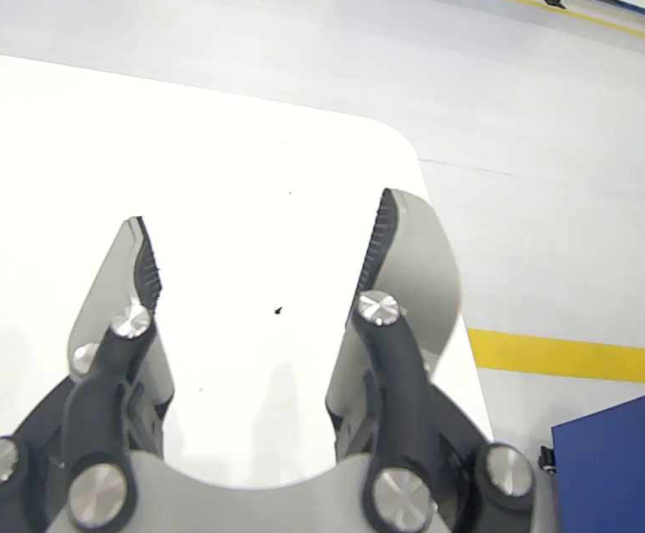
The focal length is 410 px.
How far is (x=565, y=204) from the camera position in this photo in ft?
5.093

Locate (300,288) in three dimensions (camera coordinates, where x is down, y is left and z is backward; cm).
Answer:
(1.6, 2.0, -29.7)

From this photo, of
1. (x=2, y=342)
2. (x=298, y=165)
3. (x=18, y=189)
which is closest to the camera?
(x=2, y=342)

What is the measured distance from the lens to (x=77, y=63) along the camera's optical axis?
121.6cm

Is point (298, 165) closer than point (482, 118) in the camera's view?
Yes

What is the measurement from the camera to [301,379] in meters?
0.261

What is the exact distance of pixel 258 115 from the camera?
38.5 cm

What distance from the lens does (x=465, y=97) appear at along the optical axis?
174.0 centimetres

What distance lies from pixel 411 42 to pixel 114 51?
134.3cm

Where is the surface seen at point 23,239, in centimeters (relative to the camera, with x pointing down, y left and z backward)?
(-1.7, 21.1, -25.1)

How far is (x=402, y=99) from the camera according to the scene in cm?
160.8

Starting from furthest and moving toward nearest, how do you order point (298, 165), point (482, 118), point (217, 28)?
point (482, 118) > point (217, 28) > point (298, 165)

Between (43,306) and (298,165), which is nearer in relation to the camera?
(43,306)

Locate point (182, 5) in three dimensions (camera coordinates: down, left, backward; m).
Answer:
(-1.135, 0.615, -1.561)

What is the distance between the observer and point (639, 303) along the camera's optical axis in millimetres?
1404

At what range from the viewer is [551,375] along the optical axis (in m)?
1.209

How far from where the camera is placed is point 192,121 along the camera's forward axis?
356 millimetres

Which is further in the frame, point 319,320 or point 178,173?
point 178,173

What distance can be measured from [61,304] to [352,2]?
220.6 centimetres

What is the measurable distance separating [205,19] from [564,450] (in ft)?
6.178

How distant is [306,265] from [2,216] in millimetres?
225

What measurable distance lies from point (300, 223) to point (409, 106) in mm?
1445

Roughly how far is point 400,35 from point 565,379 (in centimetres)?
158.3
